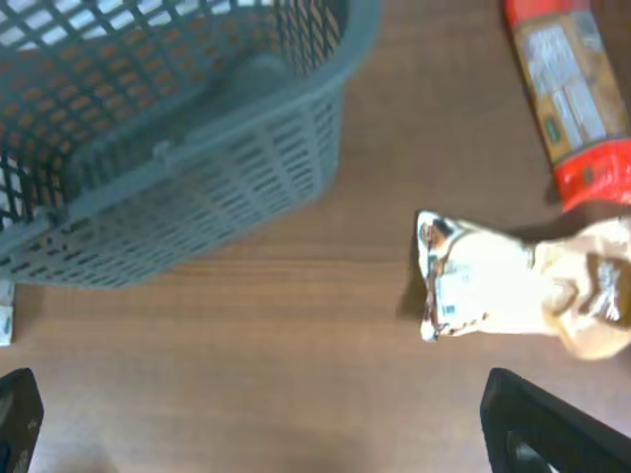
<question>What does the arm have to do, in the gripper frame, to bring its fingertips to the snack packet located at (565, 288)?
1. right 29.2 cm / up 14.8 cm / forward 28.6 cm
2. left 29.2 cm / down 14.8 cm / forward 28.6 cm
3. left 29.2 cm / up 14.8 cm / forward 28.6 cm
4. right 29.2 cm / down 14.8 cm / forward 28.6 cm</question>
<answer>4</answer>
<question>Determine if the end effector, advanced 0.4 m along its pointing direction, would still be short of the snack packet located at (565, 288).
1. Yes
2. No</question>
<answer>2</answer>
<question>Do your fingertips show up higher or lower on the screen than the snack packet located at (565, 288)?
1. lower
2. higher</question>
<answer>1</answer>
